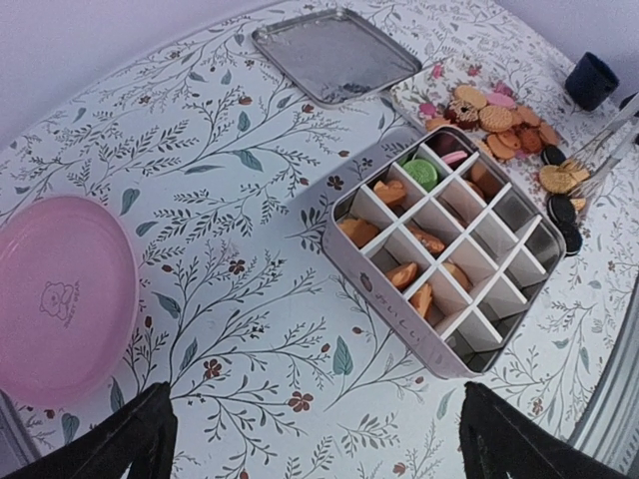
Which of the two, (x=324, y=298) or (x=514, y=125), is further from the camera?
(x=514, y=125)

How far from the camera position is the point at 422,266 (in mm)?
266

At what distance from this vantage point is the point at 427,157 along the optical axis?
0.31m

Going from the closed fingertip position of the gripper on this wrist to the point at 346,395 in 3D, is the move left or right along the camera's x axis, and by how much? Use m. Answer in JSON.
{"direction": "right", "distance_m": 0.025}

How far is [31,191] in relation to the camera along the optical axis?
294 millimetres

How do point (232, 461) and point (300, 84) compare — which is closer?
point (232, 461)

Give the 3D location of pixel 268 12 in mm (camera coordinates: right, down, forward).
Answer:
(-77, -355, 461)

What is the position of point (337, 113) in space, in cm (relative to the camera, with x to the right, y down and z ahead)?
(2.5, -14.1, 37.9)

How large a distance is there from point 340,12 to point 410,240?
0.42 meters

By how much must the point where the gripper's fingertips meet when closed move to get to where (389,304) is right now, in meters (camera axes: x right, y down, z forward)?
(0.057, 0.003, 0.165)

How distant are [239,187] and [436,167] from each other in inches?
7.56

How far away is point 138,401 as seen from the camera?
0.08 m

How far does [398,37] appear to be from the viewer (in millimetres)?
470

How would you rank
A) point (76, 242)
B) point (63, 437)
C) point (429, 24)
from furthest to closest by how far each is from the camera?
point (429, 24), point (76, 242), point (63, 437)

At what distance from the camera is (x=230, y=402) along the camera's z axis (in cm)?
24.4

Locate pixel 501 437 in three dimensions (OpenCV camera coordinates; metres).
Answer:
(0.047, 0.051, 0.067)

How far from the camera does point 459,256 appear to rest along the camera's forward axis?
0.936 ft

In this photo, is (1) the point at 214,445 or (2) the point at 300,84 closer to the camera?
(1) the point at 214,445

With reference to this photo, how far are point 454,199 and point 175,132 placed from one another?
30.2cm

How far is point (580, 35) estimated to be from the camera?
531 mm

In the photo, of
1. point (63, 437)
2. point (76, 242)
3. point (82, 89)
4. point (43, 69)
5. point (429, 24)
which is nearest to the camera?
point (63, 437)

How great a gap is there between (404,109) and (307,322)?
0.28m

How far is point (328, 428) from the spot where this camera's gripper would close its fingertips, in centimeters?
18.3

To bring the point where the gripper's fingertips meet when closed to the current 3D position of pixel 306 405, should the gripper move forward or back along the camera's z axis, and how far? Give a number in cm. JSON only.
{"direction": "forward", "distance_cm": 15.7}

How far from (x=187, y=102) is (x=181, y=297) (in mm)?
232

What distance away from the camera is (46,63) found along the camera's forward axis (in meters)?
0.30

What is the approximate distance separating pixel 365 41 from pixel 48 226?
1.560ft
